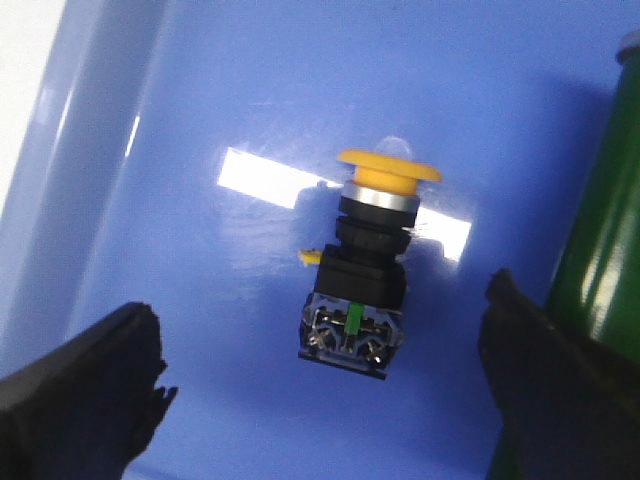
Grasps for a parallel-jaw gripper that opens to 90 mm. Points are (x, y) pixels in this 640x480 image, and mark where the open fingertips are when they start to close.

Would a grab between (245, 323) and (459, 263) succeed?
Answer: Yes

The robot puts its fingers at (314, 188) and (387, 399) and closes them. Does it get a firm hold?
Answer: No

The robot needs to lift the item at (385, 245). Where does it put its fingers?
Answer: [[337, 144], [395, 378]]

